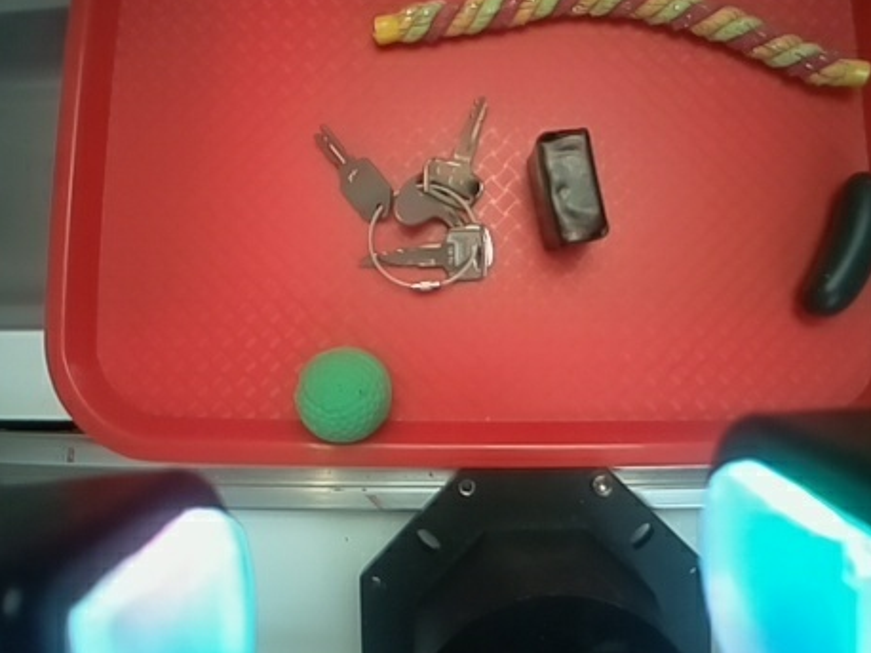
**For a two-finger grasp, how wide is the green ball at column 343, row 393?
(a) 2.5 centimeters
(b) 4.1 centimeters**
b

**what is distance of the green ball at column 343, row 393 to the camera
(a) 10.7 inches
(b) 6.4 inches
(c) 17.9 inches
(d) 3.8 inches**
a

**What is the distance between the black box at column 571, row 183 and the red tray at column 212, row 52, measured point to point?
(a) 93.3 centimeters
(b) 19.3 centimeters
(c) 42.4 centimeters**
b

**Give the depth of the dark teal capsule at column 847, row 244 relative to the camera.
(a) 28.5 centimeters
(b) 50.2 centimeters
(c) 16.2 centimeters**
a

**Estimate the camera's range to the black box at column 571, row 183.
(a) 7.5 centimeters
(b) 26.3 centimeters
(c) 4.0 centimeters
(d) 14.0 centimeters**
b

